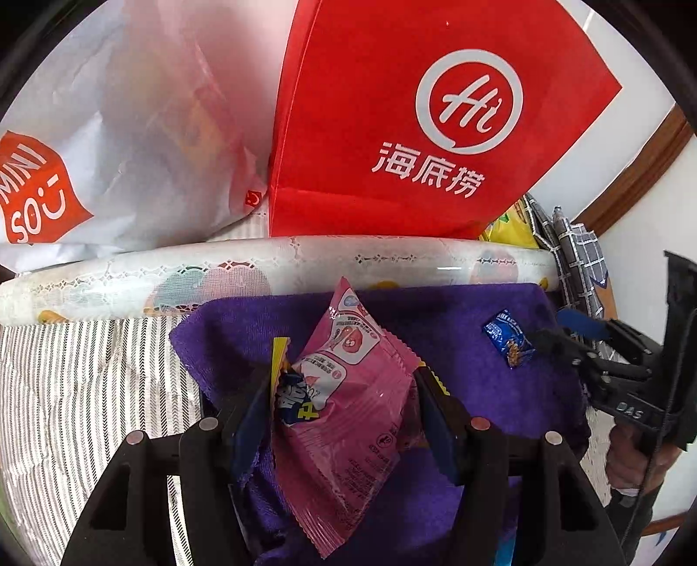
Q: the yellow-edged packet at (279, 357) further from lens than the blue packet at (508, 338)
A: no
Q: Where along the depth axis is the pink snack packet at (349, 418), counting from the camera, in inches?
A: Somewhere near 3.4 inches.
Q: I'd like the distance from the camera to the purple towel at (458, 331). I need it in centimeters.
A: Roughly 21.4 centimeters from the viewpoint.
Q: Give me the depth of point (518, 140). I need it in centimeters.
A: Point (518, 140) sits about 14.5 centimeters away.
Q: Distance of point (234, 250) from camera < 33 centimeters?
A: yes
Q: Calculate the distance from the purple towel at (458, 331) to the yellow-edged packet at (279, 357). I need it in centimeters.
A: Somewhere around 16.6 centimeters.
